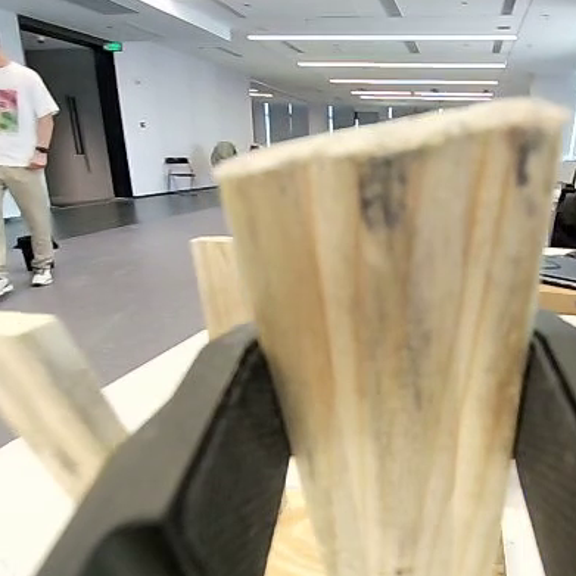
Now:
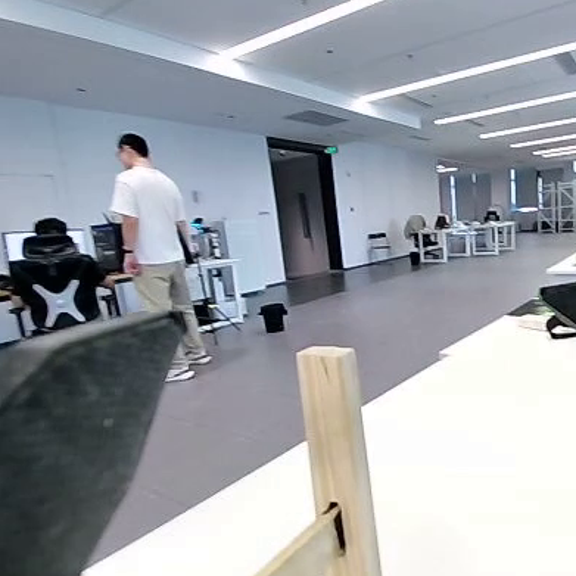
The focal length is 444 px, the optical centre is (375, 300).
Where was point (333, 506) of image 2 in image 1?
moved
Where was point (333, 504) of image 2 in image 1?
moved
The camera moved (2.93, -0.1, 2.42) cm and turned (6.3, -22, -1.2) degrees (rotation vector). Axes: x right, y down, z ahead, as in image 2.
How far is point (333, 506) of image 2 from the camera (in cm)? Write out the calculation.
Match in image 1: it moved, so can't triangulate
Depth by eye ≈ 20.8 cm
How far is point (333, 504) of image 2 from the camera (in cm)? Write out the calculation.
Match in image 1: it moved, so can't triangulate
Depth by eye ≈ 20.9 cm
